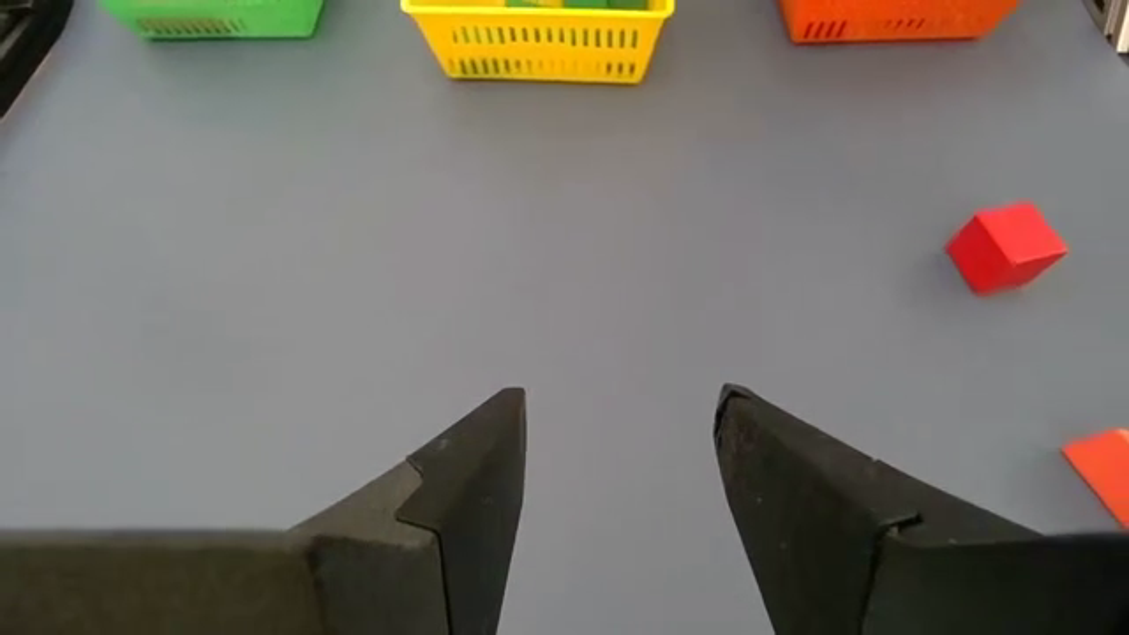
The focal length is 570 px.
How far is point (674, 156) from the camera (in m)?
0.331
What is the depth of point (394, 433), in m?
0.260
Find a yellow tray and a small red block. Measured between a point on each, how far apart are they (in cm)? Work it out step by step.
Yellow tray: at (496, 41), depth ~ 33.1 cm
Small red block: at (1006, 247), depth ~ 25.9 cm
Difference across the image ~ 27.5 cm
Depth difference = 33.1 - 25.9 = 7.2 cm
Distance = sqrt(difference across the image**2 + depth difference**2) = sqrt(27.5**2 + 7.2**2) = 28.4 cm
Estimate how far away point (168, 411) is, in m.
0.269
